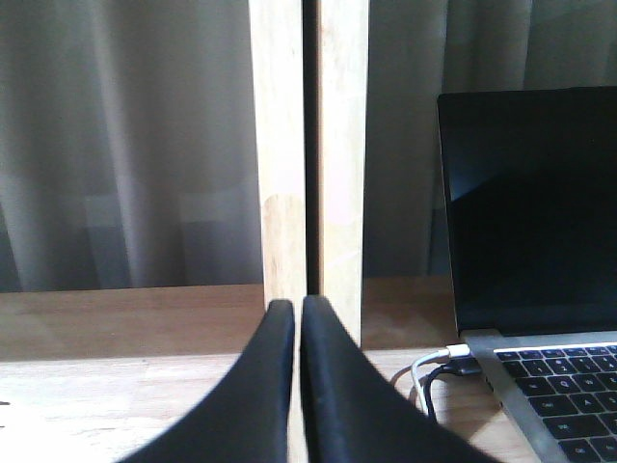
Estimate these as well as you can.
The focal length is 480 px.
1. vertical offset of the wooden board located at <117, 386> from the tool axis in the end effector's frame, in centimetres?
19.9 down
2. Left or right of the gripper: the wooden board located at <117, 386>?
left
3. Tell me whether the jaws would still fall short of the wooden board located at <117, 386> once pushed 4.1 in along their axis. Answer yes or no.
yes
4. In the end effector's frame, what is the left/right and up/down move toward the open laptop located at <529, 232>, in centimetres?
21.1 to the right; 10.4 down
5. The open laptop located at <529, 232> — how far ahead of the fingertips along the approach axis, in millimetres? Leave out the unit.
286
